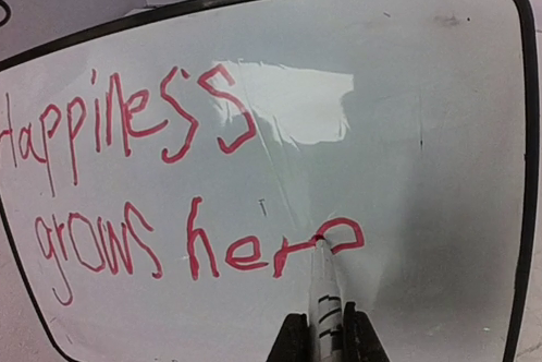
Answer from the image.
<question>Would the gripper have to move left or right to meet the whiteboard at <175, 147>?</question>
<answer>Left.</answer>
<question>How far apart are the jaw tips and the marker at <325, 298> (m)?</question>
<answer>0.009 meters.</answer>
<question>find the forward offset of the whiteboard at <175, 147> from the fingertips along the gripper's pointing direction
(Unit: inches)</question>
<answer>2.7 inches.</answer>
